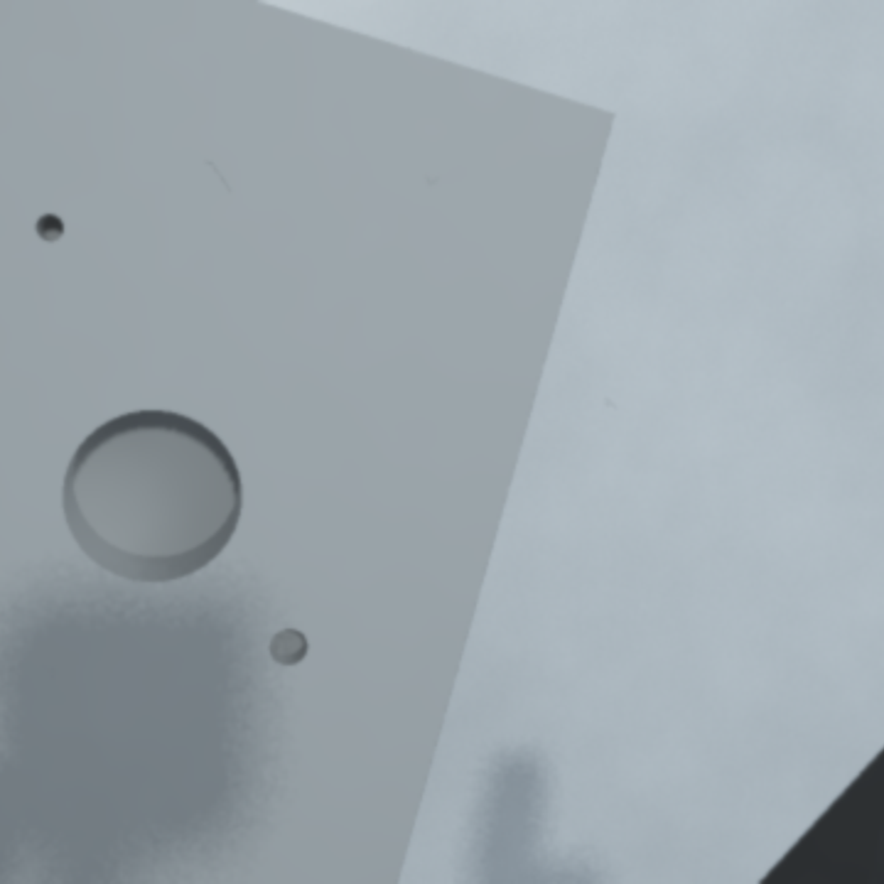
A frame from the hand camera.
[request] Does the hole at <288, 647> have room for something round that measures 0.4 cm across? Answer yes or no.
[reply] Yes
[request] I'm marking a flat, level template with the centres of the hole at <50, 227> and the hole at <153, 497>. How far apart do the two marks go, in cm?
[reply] 4.7 cm
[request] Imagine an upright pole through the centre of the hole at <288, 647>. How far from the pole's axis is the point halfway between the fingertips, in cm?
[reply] 1.5 cm
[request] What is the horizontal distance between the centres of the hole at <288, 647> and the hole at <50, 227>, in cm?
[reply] 8.0 cm
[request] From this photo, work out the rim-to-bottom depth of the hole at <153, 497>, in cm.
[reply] 1.7 cm
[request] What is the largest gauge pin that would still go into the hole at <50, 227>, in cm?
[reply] 0.4 cm
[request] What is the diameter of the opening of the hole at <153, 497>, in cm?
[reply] 2.9 cm
